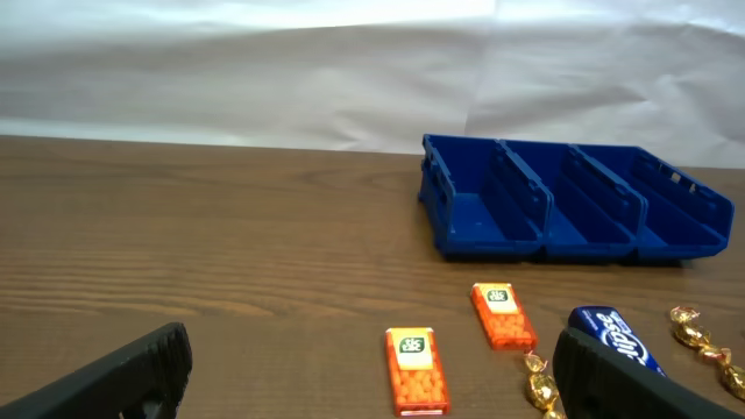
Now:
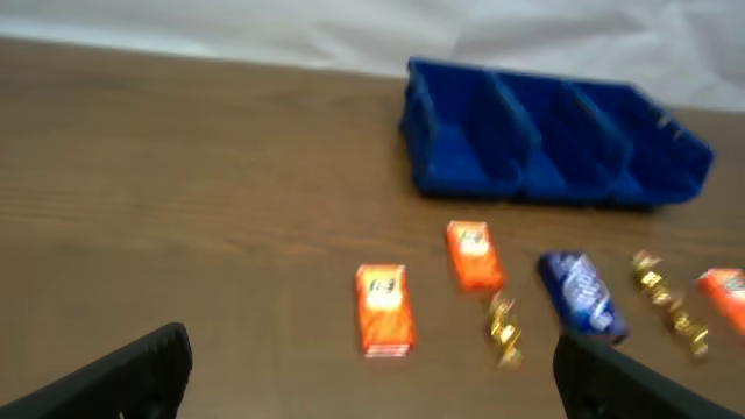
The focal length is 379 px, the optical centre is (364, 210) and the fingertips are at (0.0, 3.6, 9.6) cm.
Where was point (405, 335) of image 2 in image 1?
[439, 397]
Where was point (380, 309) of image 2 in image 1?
[411, 368]
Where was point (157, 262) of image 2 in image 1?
[193, 327]
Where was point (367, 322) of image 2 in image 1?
[399, 382]
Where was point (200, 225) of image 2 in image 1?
[233, 292]
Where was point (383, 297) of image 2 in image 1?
[414, 356]
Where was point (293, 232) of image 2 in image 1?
[321, 296]
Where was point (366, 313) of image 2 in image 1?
[398, 372]
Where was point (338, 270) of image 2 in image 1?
[366, 332]
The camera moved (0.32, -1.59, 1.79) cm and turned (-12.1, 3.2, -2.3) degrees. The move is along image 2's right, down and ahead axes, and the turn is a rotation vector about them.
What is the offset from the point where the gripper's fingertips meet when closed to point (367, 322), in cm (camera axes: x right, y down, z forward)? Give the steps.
In image 1: (399, 382)
Lens distortion: small
Without the rotation = (399, 382) rotated by (12.1, -3.2, 2.3) degrees = (371, 293)
Shift in y = 293 - 322 = -29 px
Pixels from centre = 293 - 210 = 83 px
Depth = (focal length * move down - pixels from centre * move ahead) / shift = (379 * (-1.59) - 83 * 1.79) / (-29) = (-602.61 - 148.57) / (-29) = -751.18 / (-29) = 25.9 cm
Right of the camera = (x - centre x) * depth / focal length = (367 - 364) * 25.9 / 379 = 0.2 cm
Down from the camera = (y - centre y) * depth / focal length = (322 - 210) * 25.9 / 379 = 7.7 cm
From the fingertips = (right, down, depth) - fingertips = (0.2, 7.7, 25.9) - (0.0, 3.6, 9.6) = (0.2, 4.1, 16.3) cm
If I closed now, would that point be between the fingertips? no
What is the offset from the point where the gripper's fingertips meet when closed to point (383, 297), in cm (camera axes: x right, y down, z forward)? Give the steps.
In image 1: (414, 356)
Lens distortion: small
Without the rotation = (414, 356) rotated by (12.1, -3.2, 2.3) degrees = (386, 271)
Shift in y = 271 - 297 = -26 px
Pixels from centre = 271 - 210 = 61 px
Depth = (focal length * move down - pixels from centre * move ahead) / shift = (379 * (-1.59) - 61 * 1.79) / (-26) = (-602.61 - 109.19) / (-26) = -711.8 / (-26) = 27.4 cm
Right of the camera = (x - centre x) * depth / focal length = (383 - 364) * 27.4 / 379 = 1.4 cm
Down from the camera = (y - centre y) * depth / focal length = (297 - 210) * 27.4 / 379 = 6.3 cm
From the fingertips = (right, down, depth) - fingertips = (1.4, 6.3, 27.4) - (0.0, 3.6, 9.6) = (1.4, 2.7, 17.8) cm
If I closed now, would that point be between the fingertips? no
